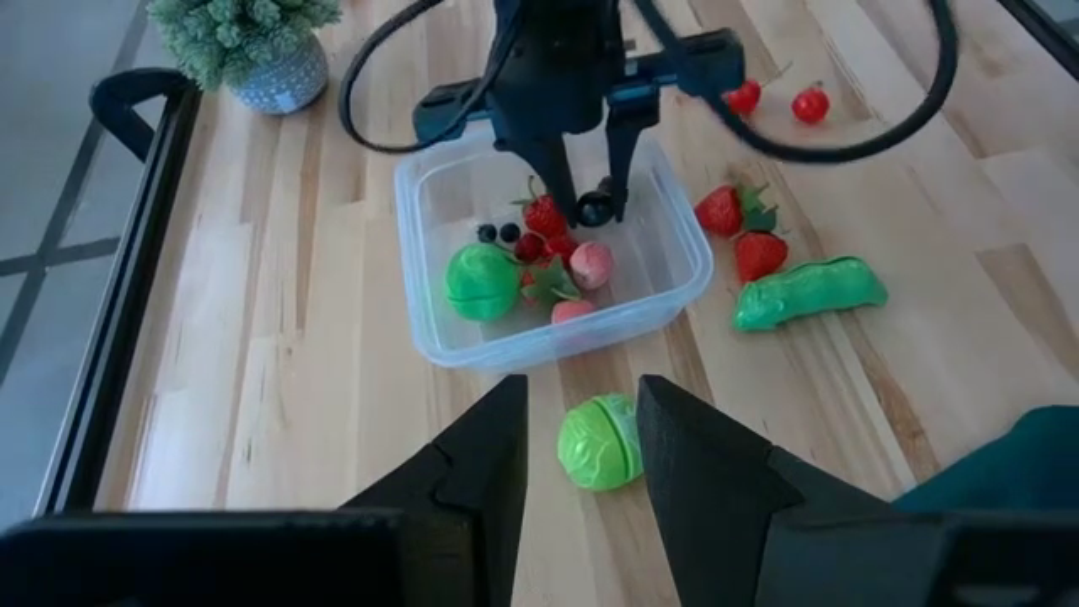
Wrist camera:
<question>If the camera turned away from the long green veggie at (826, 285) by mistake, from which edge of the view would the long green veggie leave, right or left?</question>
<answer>right</answer>
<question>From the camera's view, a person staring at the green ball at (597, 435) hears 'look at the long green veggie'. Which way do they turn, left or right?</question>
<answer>right</answer>
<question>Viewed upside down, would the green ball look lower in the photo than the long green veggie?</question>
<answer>no</answer>
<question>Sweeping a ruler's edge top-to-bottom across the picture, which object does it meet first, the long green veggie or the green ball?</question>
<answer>the long green veggie</answer>
